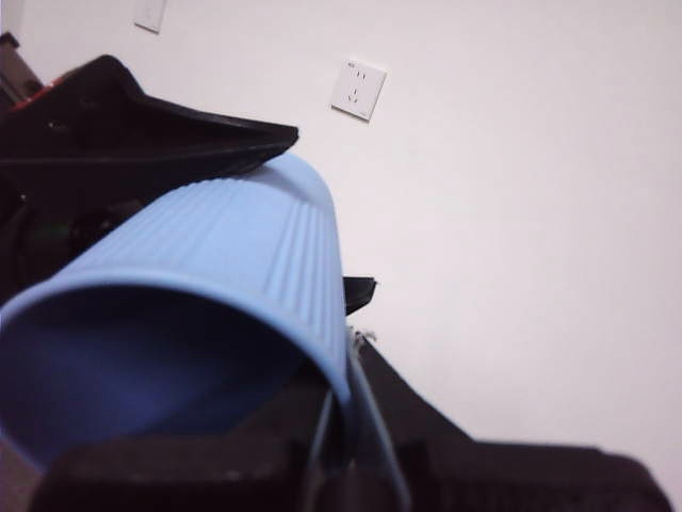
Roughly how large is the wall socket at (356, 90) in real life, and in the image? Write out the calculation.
True size ≈ 7.9 cm
Edges: (349, 112), (366, 65)
Size in pixels = √((366 − 349)² + (112 − 65)²) = 50 px
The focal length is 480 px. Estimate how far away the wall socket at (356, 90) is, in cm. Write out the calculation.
Depth = focal length × true size ÷ size in pixels = 480 × 7.9 ÷ 50 = 75.8 cm
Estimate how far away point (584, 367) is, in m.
0.724
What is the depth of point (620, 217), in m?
0.681
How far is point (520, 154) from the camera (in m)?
0.719
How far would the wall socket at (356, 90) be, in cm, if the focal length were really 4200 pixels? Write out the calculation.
Depth = focal length × true size ÷ size in pixels = 4200 × 7.9 ÷ 50 = 663.6 cm
